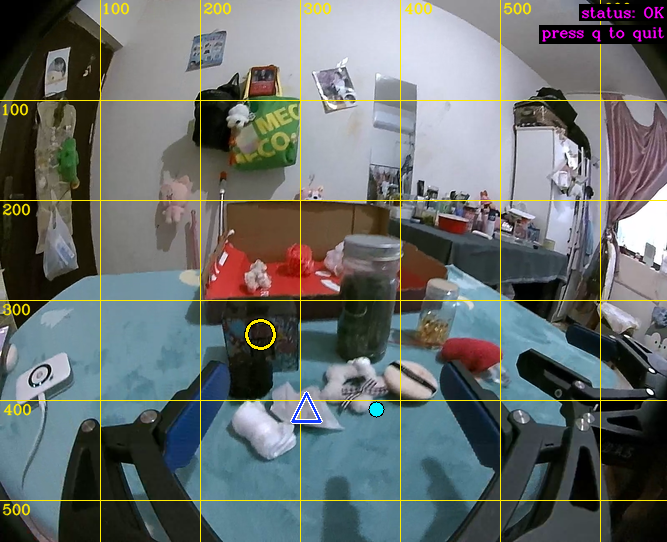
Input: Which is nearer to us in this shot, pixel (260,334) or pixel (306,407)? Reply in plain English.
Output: Pixel (306,407) is closest.
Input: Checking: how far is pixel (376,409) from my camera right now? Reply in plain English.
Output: 8 inches or so.
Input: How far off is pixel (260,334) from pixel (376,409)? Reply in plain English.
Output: Estimated: 5 inches.
